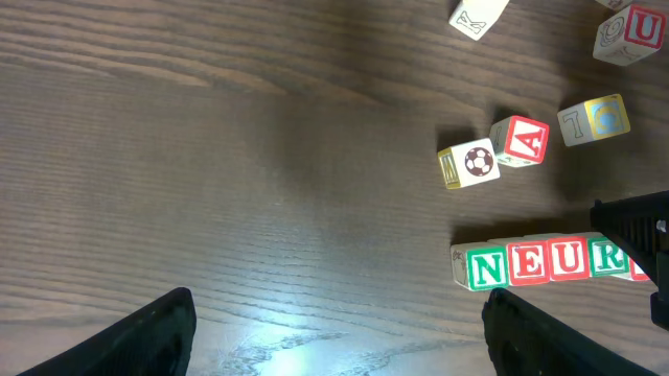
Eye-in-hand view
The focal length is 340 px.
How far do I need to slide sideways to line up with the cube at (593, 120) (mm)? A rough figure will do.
Right 189 mm
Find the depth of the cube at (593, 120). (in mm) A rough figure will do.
About 248 mm
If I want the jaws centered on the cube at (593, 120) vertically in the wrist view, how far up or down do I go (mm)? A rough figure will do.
Up 8 mm
